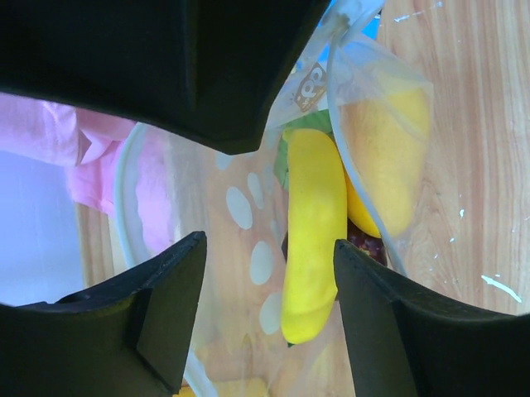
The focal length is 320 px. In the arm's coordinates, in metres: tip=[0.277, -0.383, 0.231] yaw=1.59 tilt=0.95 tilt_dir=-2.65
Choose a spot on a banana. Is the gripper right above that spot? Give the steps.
Banana: at (317, 179)
Spot straight below the gripper: (311, 230)
Error right in the image ≈ 0.000 m
Error up in the image ≈ 0.029 m
Image right, in the arm's axes = (cos(yaw), sin(yaw)) = (cos(1.59), sin(1.59)) = (-0.019, 1.000)
Image up, in the arm's axes = (-sin(yaw), cos(yaw)) = (-1.000, -0.019)
Move = error right × image right + error up × image up = 0.000 × (-0.019, 1.000) + 0.029 × (-1.000, -0.019) = (-0.029, -0.001) m
Target = tip + move = (0.277, -0.383) + (-0.029, -0.001) = (0.248, -0.384) m
Length of the move = √((-0.029)² + (-0.001)²) = 0.029 m
Lined up (within 0.02 m)? 0.029 ≥ 0.02, so no
